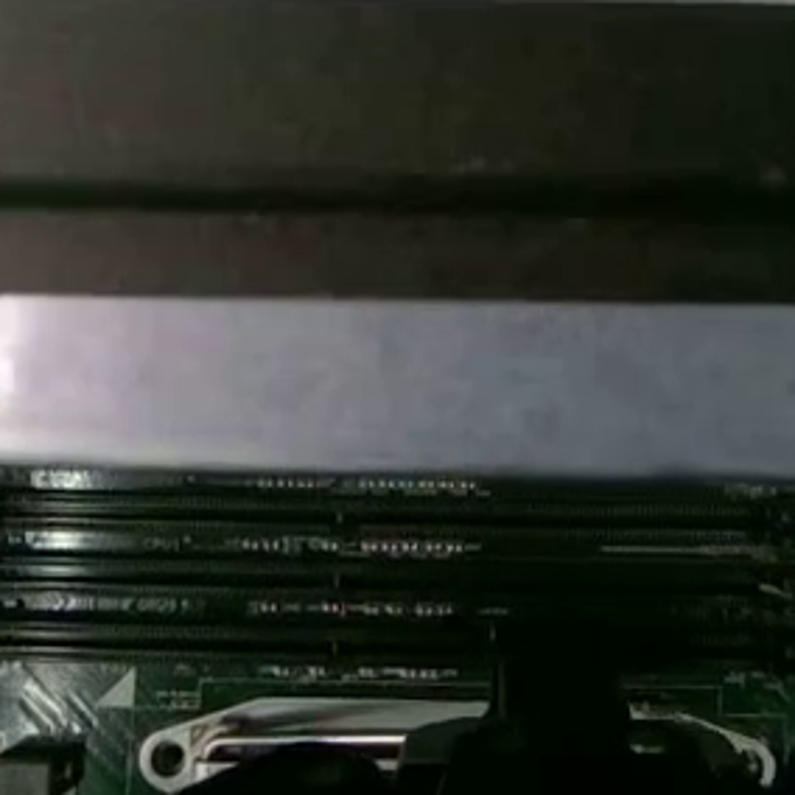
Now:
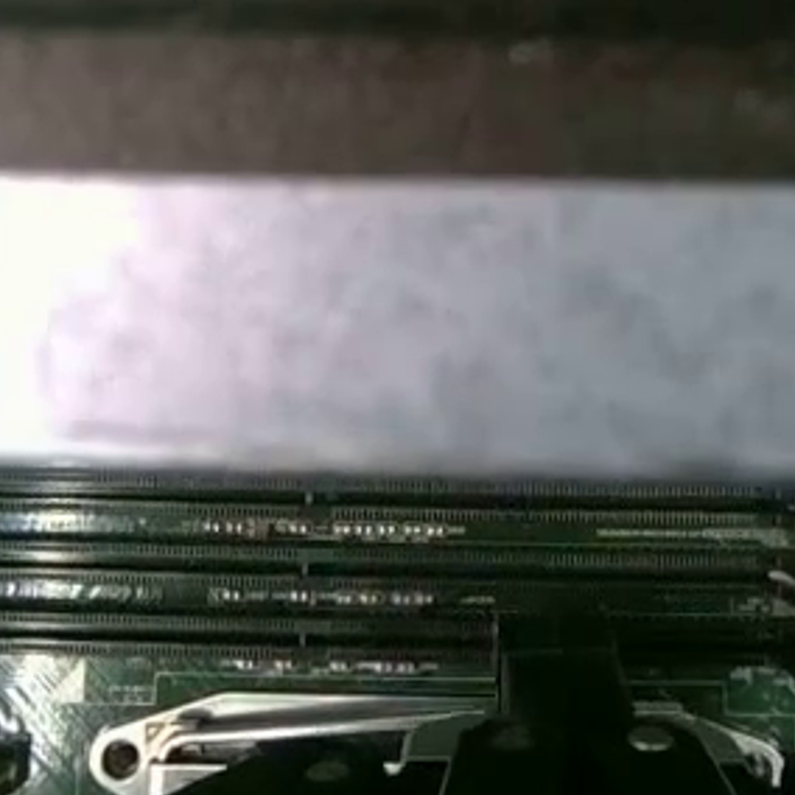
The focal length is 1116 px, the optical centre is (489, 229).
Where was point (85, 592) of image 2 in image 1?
[135, 605]
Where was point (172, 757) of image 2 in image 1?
[214, 756]
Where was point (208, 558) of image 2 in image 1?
[247, 574]
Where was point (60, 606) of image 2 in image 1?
[112, 618]
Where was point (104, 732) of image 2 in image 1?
[153, 733]
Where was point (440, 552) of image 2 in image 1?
[460, 567]
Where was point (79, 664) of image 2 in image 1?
[130, 671]
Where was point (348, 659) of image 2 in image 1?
[375, 665]
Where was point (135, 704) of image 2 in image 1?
[181, 707]
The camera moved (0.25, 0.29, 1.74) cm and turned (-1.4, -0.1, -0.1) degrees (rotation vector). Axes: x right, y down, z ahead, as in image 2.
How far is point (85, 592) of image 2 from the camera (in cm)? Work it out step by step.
Same point in image 1: (135, 605)
Lens distortion: small
Corrected for the turn = (135, 605) rotated by (1.4, 0.1, 0.1) degrees = (139, 574)
Disparity in x = 139 − 85 = 54 px
Pixels from centre = 139 − 489 = -350 px
Depth = (focal length × move right − pixels from centre × move ahead) / disparity = (1116 × 0.25 − (-350) × 1.74) / 54 = (279 − (-609)) / 54 = 888 / 54 = 16.4 cm
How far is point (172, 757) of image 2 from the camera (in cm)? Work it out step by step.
Same point in image 1: (214, 756)
Lens distortion: small
Corrected for the turn = (214, 756) rotated by (1.4, 0.1, 0.1) degrees = (218, 722)
Disparity in x = 218 − 172 = 46 px
Pixels from centre = 218 − 489 = -271 px
Depth = (focal length × move right − pixels from centre × move ahead) / disparity = (1116 × 0.25 − (-271) × 1.74) / 46 = (279 − (-471.54)) / 46 = 750.54 / 46 = 16.3 cm
